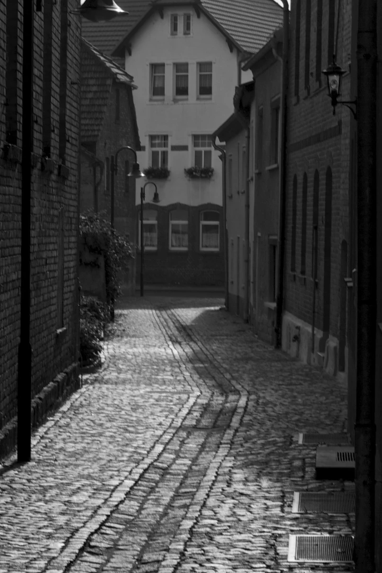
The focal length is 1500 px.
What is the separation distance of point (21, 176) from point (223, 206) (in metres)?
50.1

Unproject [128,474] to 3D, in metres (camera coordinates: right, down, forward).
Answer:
(-0.49, 1.47, 11.72)

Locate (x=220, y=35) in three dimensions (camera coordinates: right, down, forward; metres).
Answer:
(1.30, -10.89, 64.82)

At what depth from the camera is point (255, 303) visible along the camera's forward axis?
37.1 m

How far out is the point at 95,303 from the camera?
27.7 metres

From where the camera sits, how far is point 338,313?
845 inches

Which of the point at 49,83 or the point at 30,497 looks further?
the point at 49,83

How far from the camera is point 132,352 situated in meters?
27.3

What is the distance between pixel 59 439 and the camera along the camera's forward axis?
14.0 m

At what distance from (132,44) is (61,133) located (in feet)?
161

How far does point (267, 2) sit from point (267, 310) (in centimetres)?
3774

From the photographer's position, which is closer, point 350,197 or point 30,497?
point 30,497

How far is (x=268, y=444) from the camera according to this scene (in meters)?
13.7

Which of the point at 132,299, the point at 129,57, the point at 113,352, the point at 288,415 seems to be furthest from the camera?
the point at 129,57

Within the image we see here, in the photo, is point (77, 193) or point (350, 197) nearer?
point (350, 197)

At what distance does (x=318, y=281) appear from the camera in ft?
79.7

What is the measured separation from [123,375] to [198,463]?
9862 mm

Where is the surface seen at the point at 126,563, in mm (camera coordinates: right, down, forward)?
(-359, 1537, 8374)

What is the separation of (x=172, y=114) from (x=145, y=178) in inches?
122

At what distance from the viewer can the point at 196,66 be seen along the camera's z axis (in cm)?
6540

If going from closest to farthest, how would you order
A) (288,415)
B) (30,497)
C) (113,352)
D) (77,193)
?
(30,497), (288,415), (77,193), (113,352)

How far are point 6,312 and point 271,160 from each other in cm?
2058

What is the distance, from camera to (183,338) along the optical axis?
31.9 metres
